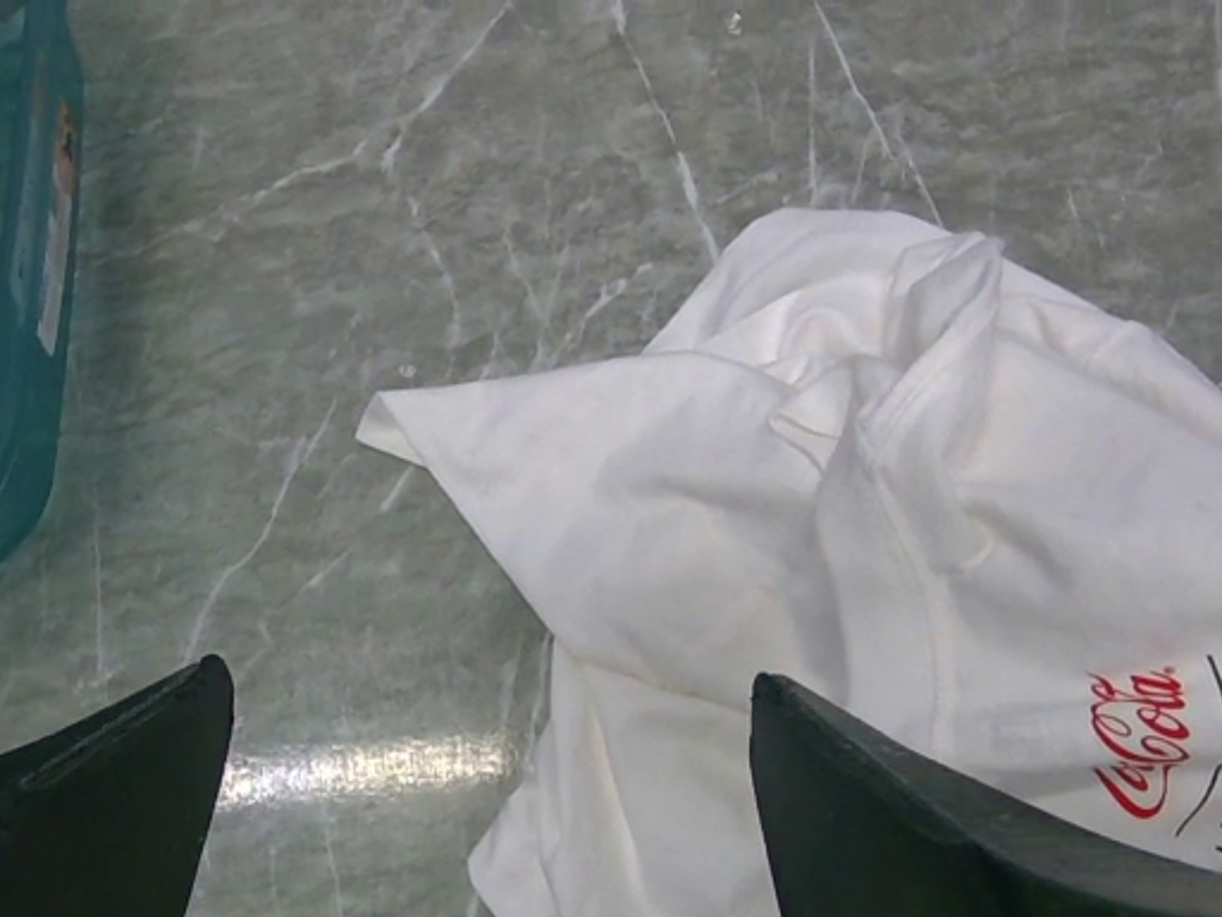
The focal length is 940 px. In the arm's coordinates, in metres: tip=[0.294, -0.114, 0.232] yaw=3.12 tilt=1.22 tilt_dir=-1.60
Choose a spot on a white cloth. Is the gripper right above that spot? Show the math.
White cloth: pixel (891, 476)
Going straight down, the gripper lands at: (503, 817)
Error right in the picture: about 0.107 m
Error up in the picture: about 0.081 m
Picture right, in the arm's axes = (cos(yaw), sin(yaw)) = (cos(3.12), sin(3.12)) = (-1.000, 0.022)
Picture up, in the arm's axes = (-sin(yaw), cos(yaw)) = (-0.022, -1.000)
Move = error right * picture right + error up * picture up = 0.107 * (-1.000, 0.022) + 0.081 * (-0.022, -1.000) = (-0.109, -0.079) m
New position = tip + move = (0.294, -0.114) + (-0.109, -0.079) = (0.185, -0.193) m
Distance to move = sqrt((-0.109)^2 + (-0.079)^2) = 0.135 m
Lined up (within 0.02 m)? 0.135 >= 0.02, so no
